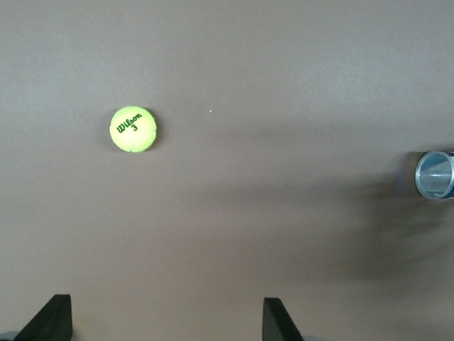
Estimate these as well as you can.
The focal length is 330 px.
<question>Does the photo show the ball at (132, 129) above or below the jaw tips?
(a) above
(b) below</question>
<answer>a</answer>
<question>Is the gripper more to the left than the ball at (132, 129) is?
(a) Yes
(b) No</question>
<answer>b</answer>
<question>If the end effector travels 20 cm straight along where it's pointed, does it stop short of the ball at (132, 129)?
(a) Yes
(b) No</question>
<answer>a</answer>
